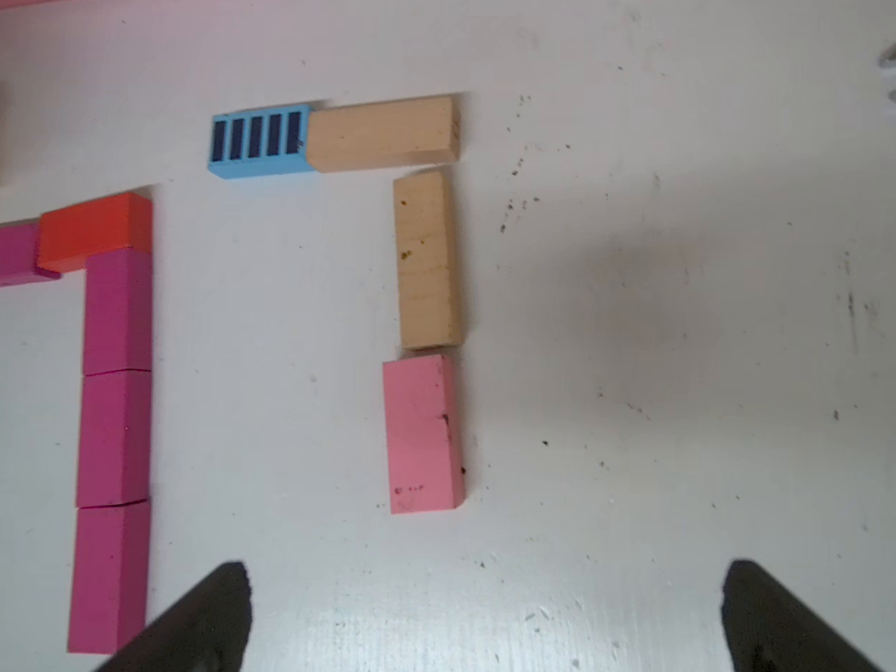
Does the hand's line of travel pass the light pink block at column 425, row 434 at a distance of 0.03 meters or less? No.
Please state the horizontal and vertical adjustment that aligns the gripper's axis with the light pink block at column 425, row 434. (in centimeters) 2.4 centimeters to the left, then 4.5 centimeters down.
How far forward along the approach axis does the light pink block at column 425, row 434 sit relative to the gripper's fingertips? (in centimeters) Approximately 10.2 centimeters.
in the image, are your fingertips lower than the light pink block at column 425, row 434 Yes.
